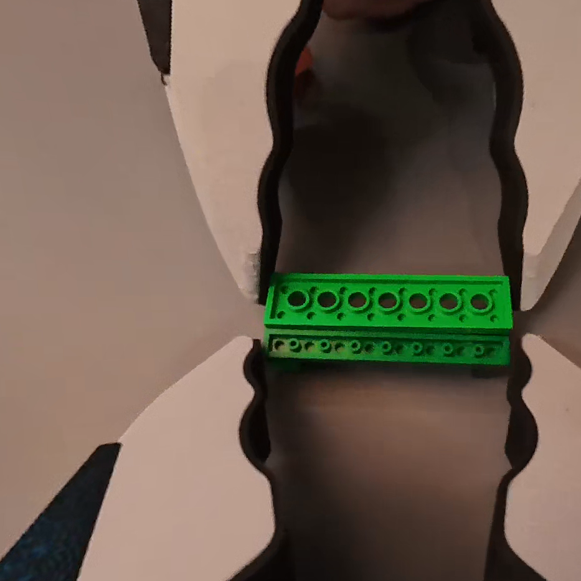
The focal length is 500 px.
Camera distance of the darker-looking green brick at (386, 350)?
approx. 12.9 cm
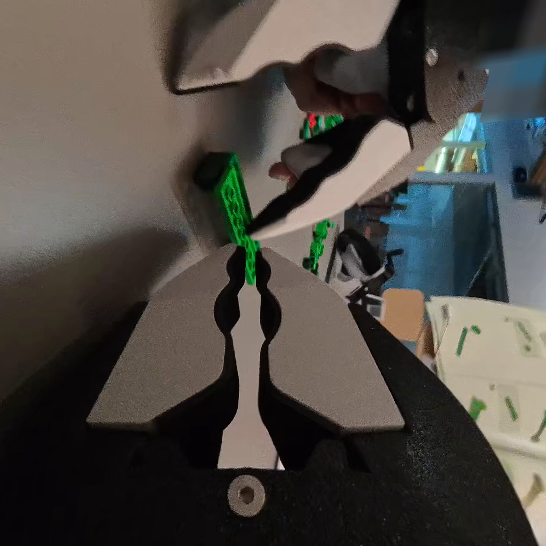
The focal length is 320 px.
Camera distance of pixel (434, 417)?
approx. 6.7 cm
